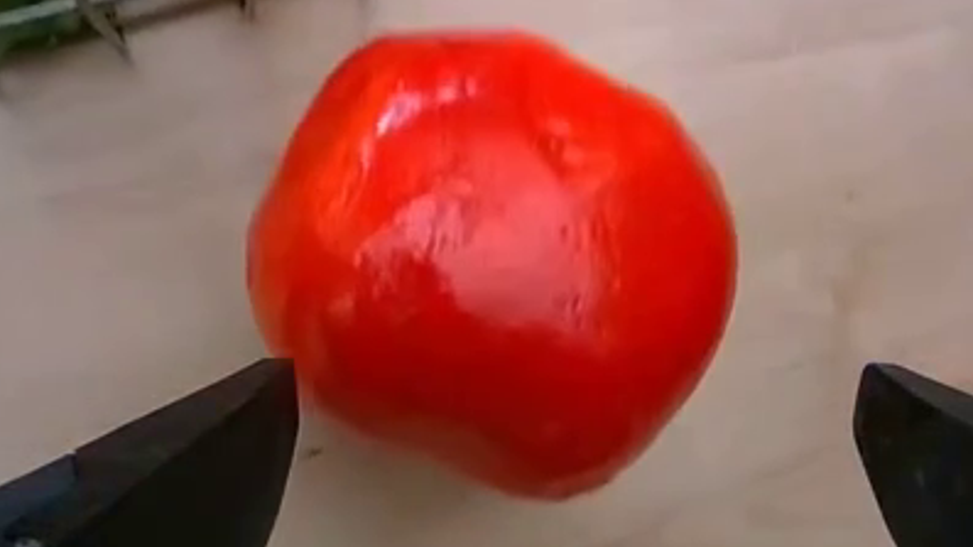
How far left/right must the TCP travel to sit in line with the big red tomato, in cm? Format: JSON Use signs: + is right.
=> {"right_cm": -0.8}
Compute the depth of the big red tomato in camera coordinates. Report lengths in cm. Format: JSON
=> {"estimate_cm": 11.1}
